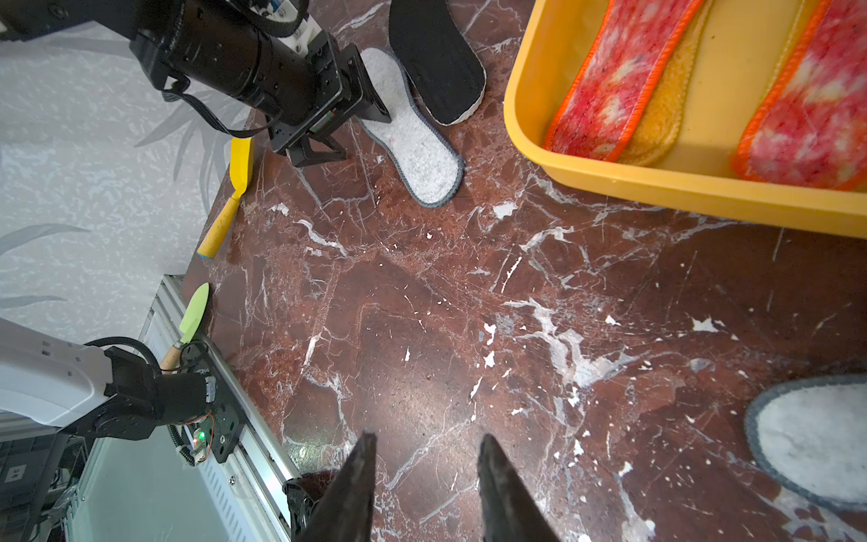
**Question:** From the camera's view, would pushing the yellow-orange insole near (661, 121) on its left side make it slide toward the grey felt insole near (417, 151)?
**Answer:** No

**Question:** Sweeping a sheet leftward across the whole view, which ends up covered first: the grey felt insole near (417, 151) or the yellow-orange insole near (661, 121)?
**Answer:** The yellow-orange insole

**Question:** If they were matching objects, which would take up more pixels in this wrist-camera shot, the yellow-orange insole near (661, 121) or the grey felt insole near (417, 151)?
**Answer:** The yellow-orange insole

